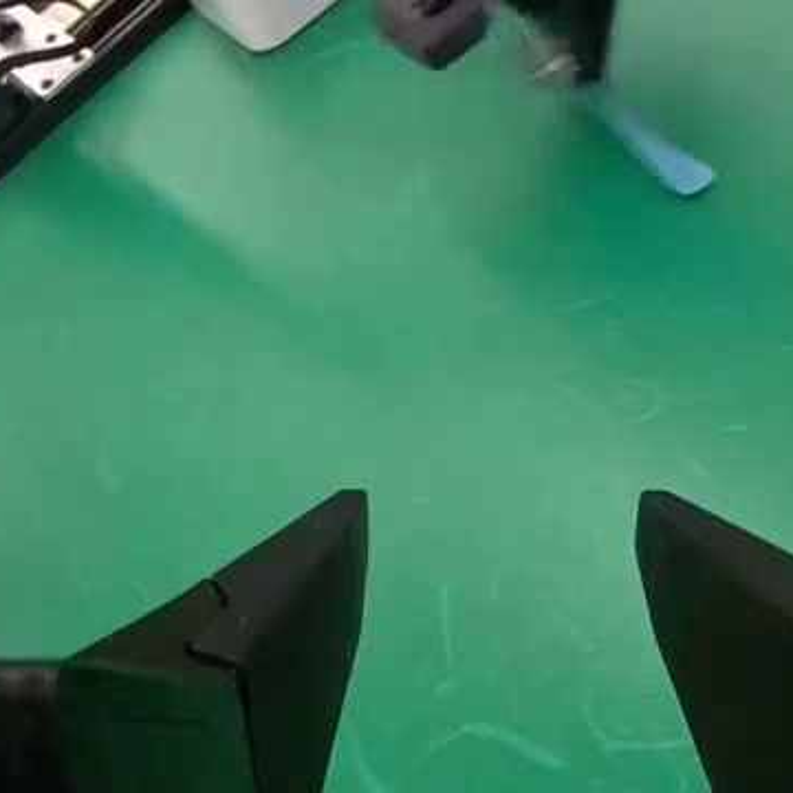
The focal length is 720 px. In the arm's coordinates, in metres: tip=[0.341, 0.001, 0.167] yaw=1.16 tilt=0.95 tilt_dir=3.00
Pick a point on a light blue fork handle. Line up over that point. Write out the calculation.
Light blue fork handle: at (686, 175)
Where the gripper would land: (646, 692)
Error right in the image ≈ 0.051 m
Error up in the image ≈ 0.225 m
Image right, in the arm's axes = (cos(yaw), sin(yaw)) = (cos(1.16), sin(1.16)) = (0.399, 0.917)
Image up, in the arm's axes = (-sin(yaw), cos(yaw)) = (-0.917, 0.399)
Move = error right × image right + error up × image up = 0.051 × (0.399, 0.917) + 0.225 × (-0.917, 0.399) = (-0.186, 0.137) m
Goal = tip + move = (0.341, 0.001) + (-0.186, 0.137) = (0.155, 0.138) m
Length of the move = √((-0.186)² + 0.137²) = 0.231 m
Lined up before moving (within 0.02 m)? 0.231 ≥ 0.02, so no
